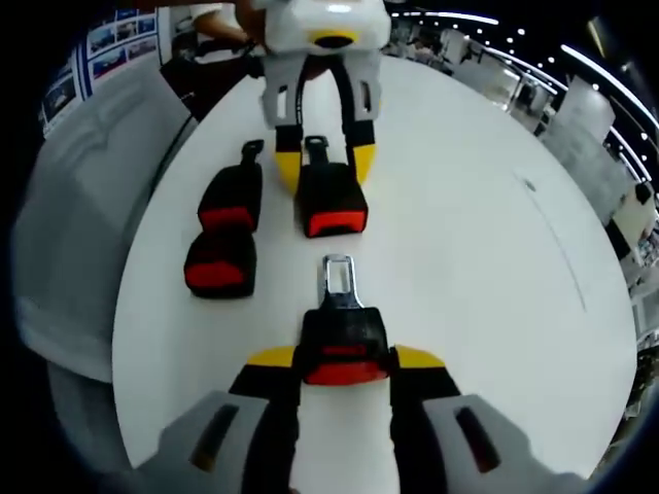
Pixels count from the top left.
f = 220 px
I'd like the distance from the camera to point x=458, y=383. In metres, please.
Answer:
Estimated at 0.120 m.
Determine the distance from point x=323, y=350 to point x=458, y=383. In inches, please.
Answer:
Straight line: 4.2 in.
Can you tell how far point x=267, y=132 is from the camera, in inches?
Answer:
Its depth is about 10.6 in.
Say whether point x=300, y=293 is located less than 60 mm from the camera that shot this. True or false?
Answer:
False
